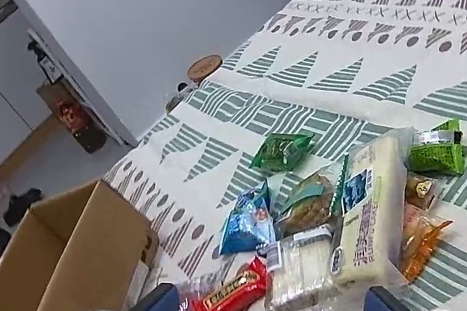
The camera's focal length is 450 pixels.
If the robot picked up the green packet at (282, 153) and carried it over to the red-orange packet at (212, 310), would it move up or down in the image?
Down
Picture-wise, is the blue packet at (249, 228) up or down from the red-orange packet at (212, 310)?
Up
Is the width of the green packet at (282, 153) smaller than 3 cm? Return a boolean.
False
